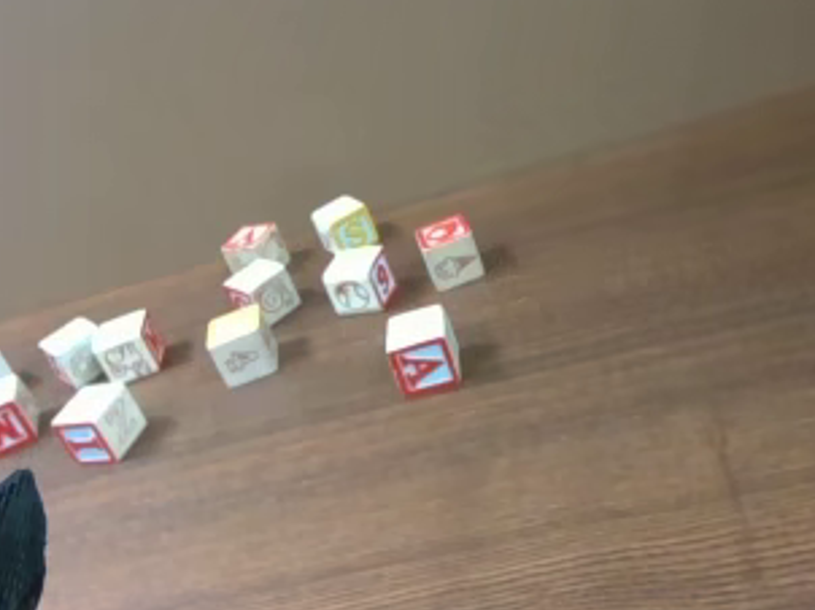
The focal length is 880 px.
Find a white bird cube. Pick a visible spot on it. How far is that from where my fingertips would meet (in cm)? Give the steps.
Where the fingertips would meet: at (464, 529), depth ≈ 9.5 cm
White bird cube: at (101, 422), depth ≈ 45.0 cm
Forward = object depth - fingertip depth = 45.0 - 9.5 = 35.5 cm
Right of the fingertips ≈ -18.8 cm
Down from the fingertips ≈ 7.6 cm
Straight-line distance = √(forward² + right² + down²) = √(35.5² + (-18.8)² + 7.6²) = 40.9 cm
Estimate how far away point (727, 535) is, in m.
0.306
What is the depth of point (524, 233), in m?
0.547
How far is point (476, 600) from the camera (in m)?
0.314
